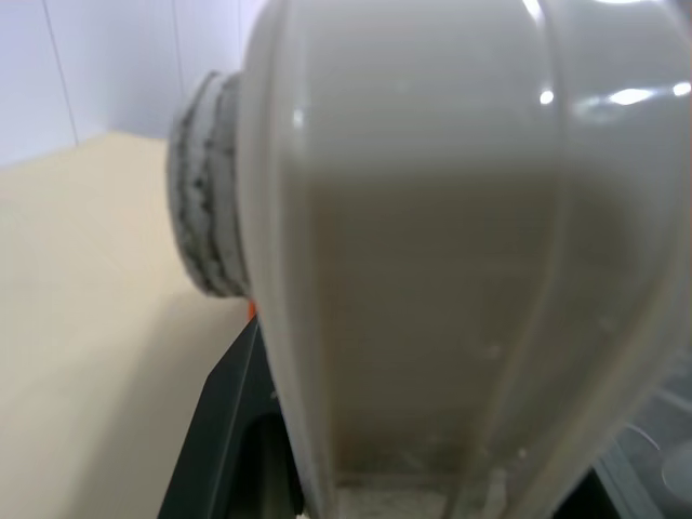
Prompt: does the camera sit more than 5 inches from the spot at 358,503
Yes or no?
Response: no

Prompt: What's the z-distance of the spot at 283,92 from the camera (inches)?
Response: 2.4 inches

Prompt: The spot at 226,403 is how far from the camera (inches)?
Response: 2.4 inches

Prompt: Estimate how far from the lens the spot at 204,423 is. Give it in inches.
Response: 2.4 inches

